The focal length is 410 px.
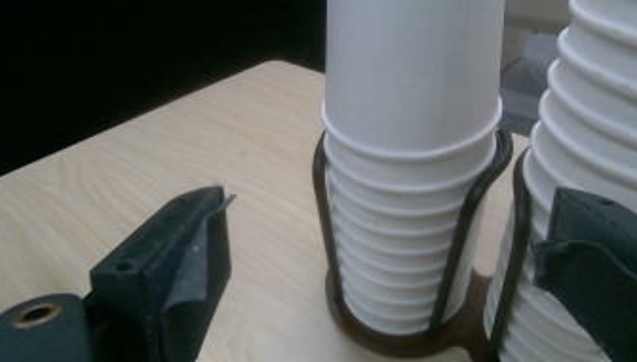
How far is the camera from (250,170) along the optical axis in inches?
17.33

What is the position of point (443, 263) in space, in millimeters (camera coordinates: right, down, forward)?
(67, 44, 217)

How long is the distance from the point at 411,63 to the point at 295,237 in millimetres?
226

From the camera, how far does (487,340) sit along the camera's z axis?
24.8 cm

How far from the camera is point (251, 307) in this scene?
0.997ft

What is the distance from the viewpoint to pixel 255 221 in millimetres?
377

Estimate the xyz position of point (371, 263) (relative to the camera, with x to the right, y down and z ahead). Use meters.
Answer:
(0.030, 0.045, 0.226)

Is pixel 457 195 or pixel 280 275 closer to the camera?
pixel 457 195

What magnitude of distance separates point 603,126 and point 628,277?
81 mm

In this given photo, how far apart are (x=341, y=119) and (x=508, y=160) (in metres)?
0.084

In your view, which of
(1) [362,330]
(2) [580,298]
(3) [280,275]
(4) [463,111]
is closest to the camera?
(2) [580,298]

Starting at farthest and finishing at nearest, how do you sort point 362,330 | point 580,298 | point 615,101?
point 362,330, point 615,101, point 580,298

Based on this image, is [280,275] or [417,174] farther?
[280,275]

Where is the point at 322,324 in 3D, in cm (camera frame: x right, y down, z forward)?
(0.3, 10.0, 28.8)

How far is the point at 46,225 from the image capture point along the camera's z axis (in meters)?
0.398

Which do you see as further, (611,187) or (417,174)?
(417,174)

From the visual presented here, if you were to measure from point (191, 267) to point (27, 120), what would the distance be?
77.1 centimetres

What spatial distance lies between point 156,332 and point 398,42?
130 mm

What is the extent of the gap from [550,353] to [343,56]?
173 millimetres

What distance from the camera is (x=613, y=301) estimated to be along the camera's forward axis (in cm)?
7.1

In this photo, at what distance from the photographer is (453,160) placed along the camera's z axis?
180 mm

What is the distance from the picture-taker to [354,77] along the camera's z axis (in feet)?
0.576

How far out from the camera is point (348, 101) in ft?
0.605
